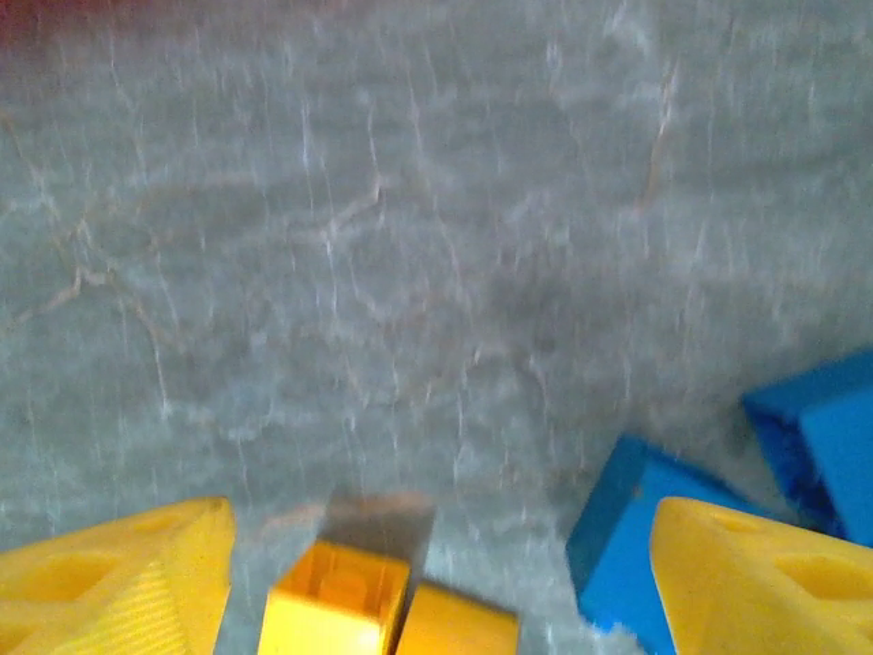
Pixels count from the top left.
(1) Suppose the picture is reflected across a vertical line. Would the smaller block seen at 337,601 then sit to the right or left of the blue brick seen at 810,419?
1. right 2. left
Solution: 1
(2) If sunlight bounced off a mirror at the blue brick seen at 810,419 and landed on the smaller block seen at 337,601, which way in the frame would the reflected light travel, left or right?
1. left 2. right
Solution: 1
